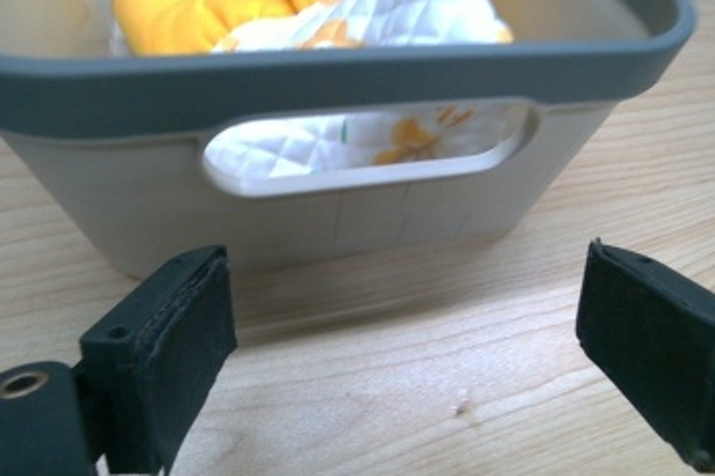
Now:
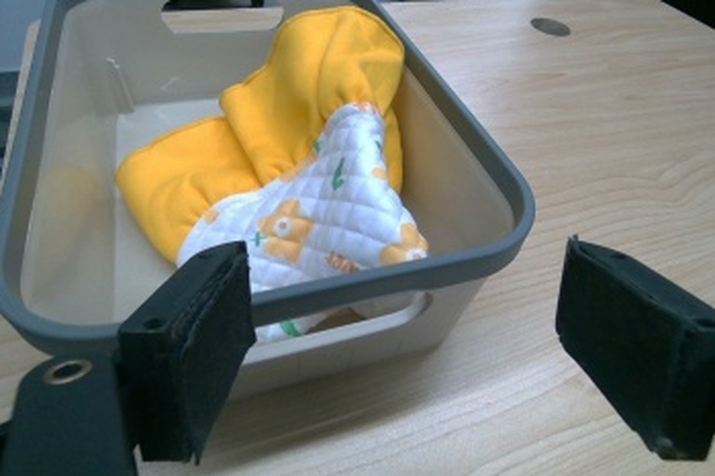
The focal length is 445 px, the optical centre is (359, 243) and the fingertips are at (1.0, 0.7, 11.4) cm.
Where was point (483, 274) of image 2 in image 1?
[614, 96]
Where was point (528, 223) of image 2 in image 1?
[686, 28]
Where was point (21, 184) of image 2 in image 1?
out of view
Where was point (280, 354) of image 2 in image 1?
[316, 188]
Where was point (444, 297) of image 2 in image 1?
[552, 130]
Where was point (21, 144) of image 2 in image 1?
out of view
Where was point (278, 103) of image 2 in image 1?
out of view
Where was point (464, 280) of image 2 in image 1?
[589, 99]
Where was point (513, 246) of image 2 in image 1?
[667, 51]
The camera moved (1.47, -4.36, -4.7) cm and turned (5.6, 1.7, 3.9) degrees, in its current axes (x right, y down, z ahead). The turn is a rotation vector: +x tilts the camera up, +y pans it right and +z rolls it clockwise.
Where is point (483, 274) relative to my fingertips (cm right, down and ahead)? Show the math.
Match in image 1: (614, 96)
Lens distortion: small
Corrected for the turn = (614, 96) rotated by (-5.6, -1.7, -3.9) degrees = (581, 129)
Parallax in y = 129 - 274 = -145 px
Pixels from centre = 129 - 243 = -114 px
Depth = (focal length * move down - pixels from centre * move ahead) / parallax = (445 * (-4.36) - (-114) * (-4.7)) / (-145) = (-1940.2 - 535.8) / (-145) = -2476 / (-145) = 17.1 cm
Right of the camera = (x - centre x) * depth / focal length = (483 - 359) * 17.1 / 445 = 4.8 cm
Down from the camera = (y - centre y) * depth / focal length = (274 - 243) * 17.1 / 445 = 1.2 cm
Offset = (right, down, depth) - fingertips = (4.8, 1.2, 17.1) - (1.0, 0.7, 11.4) = (3.8, 0.5, 5.7) cm
Between the fingers? no
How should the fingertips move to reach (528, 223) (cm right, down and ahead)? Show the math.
Match in image 1: (686, 28)
Lens distortion: small
Corrected for the turn = (686, 28) rotated by (-5.6, -1.7, -3.9) degrees = (640, 63)
Parallax in y = 63 - 223 = -160 px
Pixels from centre = 63 - 243 = -180 px
Depth = (focal length * move down - pixels from centre * move ahead) / parallax = (445 * (-4.36) - (-180) * (-4.7)) / (-160) = (-1940.2 - 846) / (-160) = -2786.2 / (-160) = 17.4 cm
Right of the camera = (x - centre x) * depth / focal length = (528 - 359) * 17.4 / 445 = 6.6 cm
Down from the camera = (y - centre y) * depth / focal length = (223 - 243) * 17.4 / 445 = -0.8 cm
Offset = (right, down, depth) - fingertips = (6.6, -0.8, 17.4) - (1.0, 0.7, 11.4) = (5.6, -1.5, 6.0) cm
Between the fingers? no
